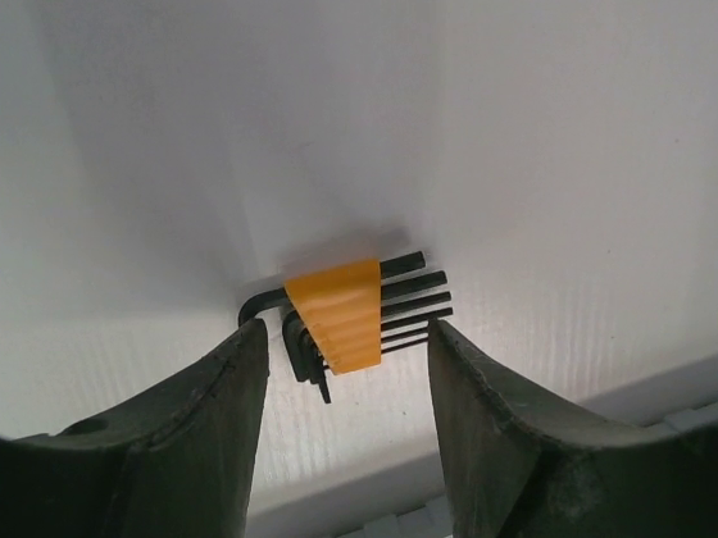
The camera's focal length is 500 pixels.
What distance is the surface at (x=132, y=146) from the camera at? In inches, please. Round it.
5 in

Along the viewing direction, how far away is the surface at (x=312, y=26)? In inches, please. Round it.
5 in

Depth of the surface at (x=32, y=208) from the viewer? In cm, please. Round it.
13 cm

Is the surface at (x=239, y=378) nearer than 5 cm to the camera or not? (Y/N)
N

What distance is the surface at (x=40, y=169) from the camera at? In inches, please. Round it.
5 in

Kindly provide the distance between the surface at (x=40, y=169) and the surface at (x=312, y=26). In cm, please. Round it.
8 cm

